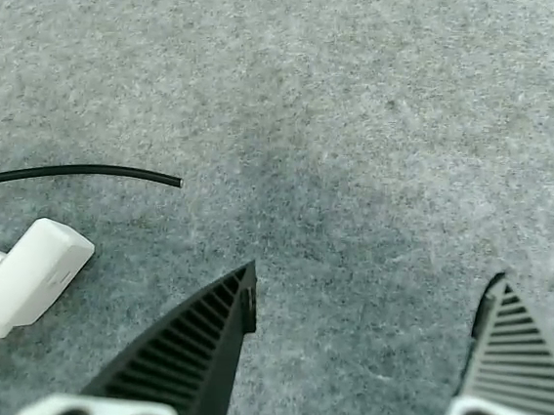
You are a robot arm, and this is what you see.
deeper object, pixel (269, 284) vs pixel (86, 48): pixel (86, 48)
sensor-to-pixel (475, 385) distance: 0.081 m
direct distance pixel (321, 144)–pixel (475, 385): 0.171 m
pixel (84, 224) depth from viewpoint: 0.231 m
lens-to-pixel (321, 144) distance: 0.238 m
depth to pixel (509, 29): 0.259 m
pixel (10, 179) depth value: 0.246 m
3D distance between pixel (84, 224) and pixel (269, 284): 0.103 m
